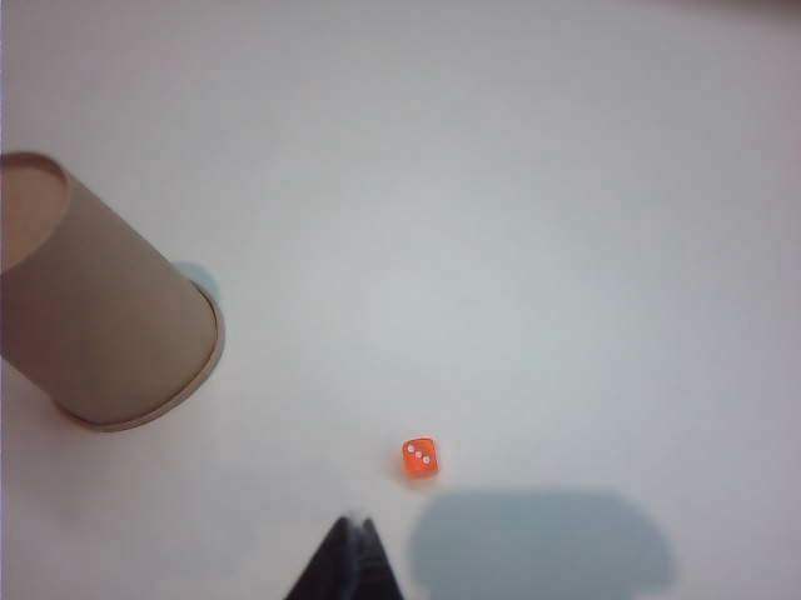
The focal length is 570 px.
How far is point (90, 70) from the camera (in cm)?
35.9
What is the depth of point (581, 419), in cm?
22.0
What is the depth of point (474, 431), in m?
0.222
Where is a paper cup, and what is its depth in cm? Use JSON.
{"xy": [100, 314], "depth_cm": 19.1}
